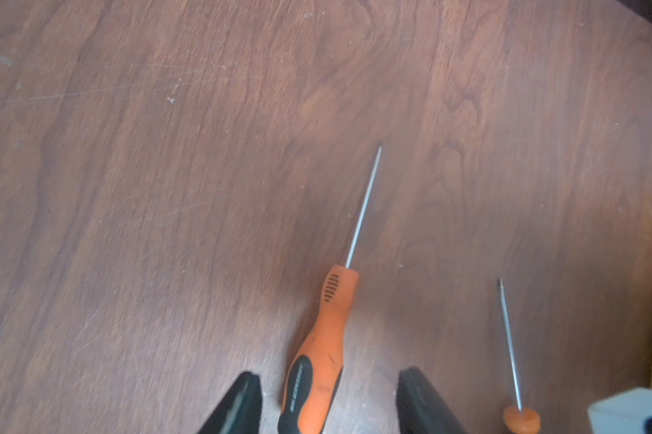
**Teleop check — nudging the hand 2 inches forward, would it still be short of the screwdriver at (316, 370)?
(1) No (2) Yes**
1

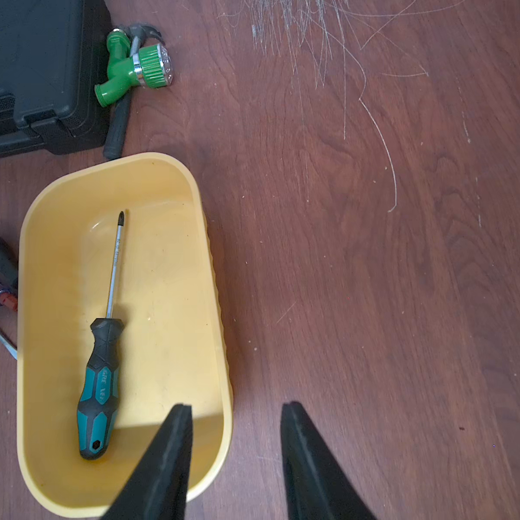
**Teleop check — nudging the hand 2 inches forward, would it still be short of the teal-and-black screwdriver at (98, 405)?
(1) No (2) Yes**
2

